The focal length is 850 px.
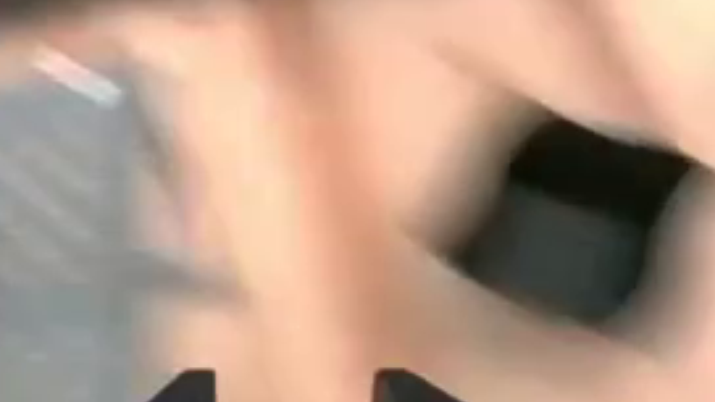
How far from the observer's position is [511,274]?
358 millimetres

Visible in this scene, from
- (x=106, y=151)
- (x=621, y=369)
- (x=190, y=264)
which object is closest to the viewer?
(x=621, y=369)

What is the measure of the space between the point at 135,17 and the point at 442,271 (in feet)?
0.74

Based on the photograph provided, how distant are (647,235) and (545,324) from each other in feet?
0.18

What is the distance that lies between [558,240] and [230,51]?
192mm

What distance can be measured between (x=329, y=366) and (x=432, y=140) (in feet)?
0.39

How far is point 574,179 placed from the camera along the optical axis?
37.5cm

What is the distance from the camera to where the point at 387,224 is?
0.38 m

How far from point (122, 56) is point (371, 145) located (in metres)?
0.15

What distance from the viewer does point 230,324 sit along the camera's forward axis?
0.36 metres

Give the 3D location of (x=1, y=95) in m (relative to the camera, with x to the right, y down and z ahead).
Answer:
(-0.190, -0.057, 0.437)

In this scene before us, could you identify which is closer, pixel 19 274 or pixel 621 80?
pixel 19 274

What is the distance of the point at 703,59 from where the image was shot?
418 mm

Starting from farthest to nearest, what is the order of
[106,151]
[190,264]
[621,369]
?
1. [106,151]
2. [190,264]
3. [621,369]

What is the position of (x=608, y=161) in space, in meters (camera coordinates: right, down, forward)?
(0.103, -0.015, 0.379)

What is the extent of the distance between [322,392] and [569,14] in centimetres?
22.4

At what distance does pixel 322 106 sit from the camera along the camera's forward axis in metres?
0.42

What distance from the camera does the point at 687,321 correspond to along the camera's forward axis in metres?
0.35

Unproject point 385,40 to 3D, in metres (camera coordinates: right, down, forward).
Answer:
(0.012, -0.079, 0.438)

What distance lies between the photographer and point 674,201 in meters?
0.37

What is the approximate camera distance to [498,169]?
0.39m

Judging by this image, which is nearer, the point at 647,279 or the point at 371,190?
the point at 647,279

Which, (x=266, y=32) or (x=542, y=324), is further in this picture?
(x=266, y=32)
